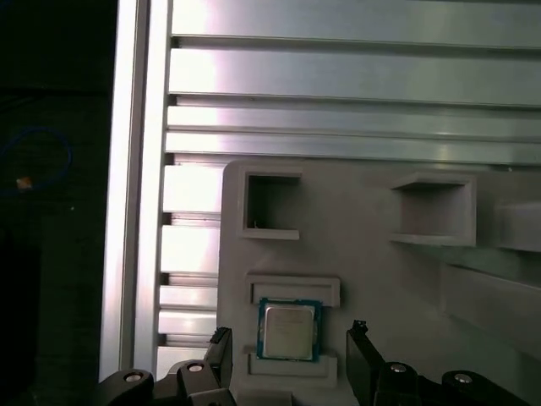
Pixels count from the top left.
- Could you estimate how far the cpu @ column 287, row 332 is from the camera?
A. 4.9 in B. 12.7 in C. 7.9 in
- C
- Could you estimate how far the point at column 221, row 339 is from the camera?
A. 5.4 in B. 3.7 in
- A
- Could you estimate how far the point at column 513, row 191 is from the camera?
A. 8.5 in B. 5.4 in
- A
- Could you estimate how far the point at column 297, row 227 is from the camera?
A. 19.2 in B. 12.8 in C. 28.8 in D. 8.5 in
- D
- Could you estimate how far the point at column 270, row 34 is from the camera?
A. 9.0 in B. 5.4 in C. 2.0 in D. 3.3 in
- A
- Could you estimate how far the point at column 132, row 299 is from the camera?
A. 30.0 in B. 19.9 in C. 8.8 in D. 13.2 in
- C
